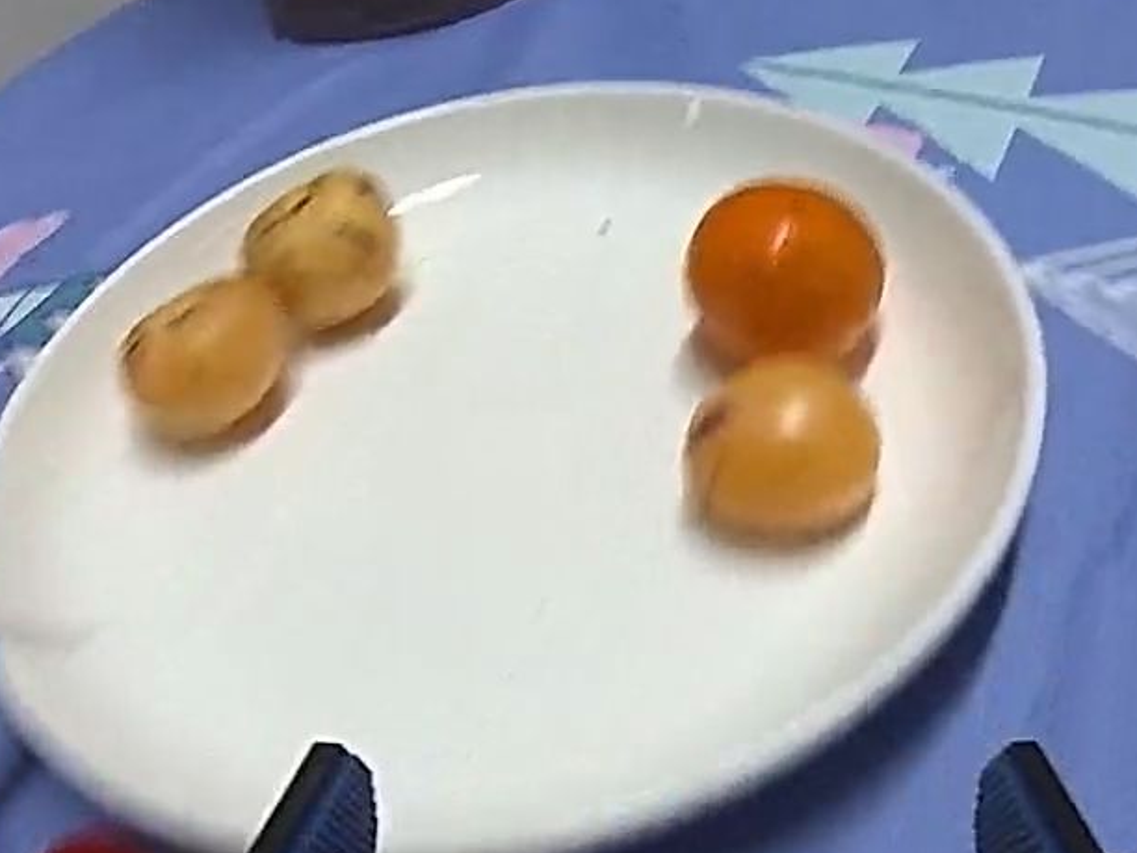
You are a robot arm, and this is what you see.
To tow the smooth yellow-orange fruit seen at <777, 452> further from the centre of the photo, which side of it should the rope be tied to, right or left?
right
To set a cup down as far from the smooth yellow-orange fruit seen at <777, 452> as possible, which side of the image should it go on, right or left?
left
